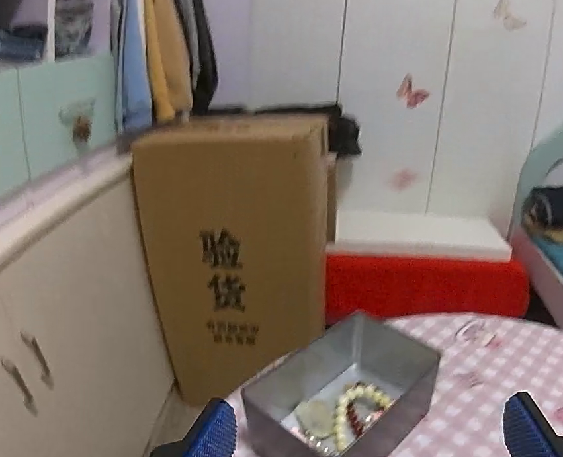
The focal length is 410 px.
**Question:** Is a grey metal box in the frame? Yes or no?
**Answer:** Yes

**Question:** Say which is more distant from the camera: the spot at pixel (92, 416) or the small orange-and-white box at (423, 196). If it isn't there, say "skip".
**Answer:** skip

